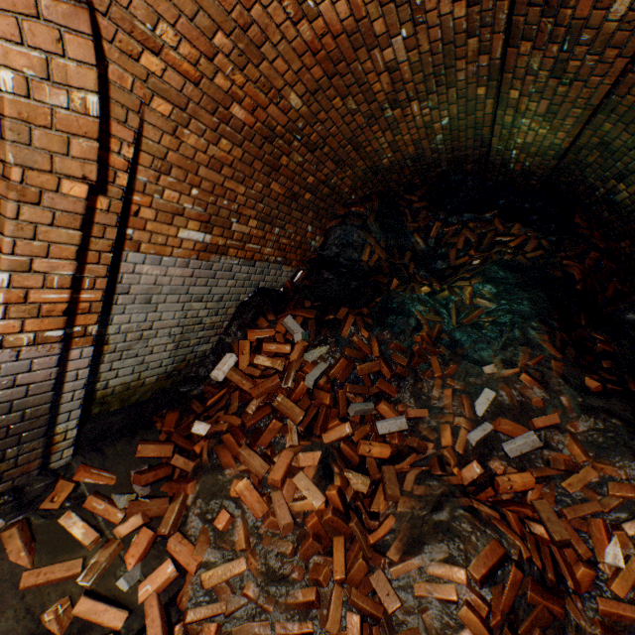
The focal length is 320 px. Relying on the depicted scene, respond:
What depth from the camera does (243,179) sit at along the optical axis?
122 inches

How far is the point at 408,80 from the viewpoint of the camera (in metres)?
3.05

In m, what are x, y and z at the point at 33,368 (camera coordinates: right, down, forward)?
(-1.79, 0.32, 2.00)

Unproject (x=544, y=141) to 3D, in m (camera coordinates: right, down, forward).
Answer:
(2.55, -1.98, 3.57)

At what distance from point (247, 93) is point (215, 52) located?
403mm

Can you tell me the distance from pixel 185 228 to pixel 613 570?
435cm

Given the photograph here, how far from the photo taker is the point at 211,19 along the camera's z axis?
194 cm

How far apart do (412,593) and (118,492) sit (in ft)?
8.23

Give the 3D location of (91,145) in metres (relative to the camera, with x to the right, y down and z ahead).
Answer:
(-1.25, -0.95, 1.75)

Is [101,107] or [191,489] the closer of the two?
[101,107]

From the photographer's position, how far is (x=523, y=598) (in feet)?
7.30

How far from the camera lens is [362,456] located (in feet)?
11.3

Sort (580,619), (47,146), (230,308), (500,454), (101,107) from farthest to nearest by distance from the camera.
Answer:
(230,308), (500,454), (580,619), (101,107), (47,146)

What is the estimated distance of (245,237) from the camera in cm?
360

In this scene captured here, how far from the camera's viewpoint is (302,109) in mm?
2932

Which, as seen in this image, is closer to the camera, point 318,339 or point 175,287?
point 175,287

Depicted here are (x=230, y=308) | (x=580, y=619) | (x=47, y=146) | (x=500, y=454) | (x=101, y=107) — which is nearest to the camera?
(x=47, y=146)

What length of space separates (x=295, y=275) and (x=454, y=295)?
7.77ft

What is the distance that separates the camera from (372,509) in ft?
9.86

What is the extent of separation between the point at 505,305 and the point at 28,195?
4.77 m

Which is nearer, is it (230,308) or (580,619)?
(580,619)

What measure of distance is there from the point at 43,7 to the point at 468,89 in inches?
135

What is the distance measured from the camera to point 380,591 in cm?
243
